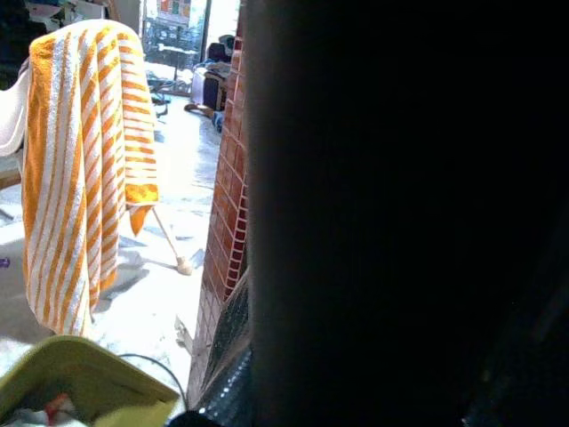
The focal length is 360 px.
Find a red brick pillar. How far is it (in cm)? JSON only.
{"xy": [227, 178], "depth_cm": 60.4}
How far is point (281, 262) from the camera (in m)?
0.063
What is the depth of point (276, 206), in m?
0.061
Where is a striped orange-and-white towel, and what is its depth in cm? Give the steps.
Pixel: (84, 160)
Edge pixels: (90, 20), (90, 326)
Apparent size = 326 - 20 = 306 px
True size ≈ 78.5 cm
Distance = focal length × true size / apparent size = 360 × 78.5 / 306 = 92.4 cm
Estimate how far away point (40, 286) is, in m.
0.935
